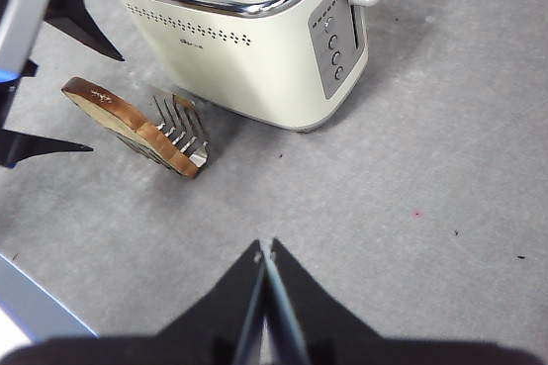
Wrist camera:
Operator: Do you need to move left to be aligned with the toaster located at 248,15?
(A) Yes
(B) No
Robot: A
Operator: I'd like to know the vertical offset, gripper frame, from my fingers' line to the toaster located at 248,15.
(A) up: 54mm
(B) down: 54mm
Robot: A
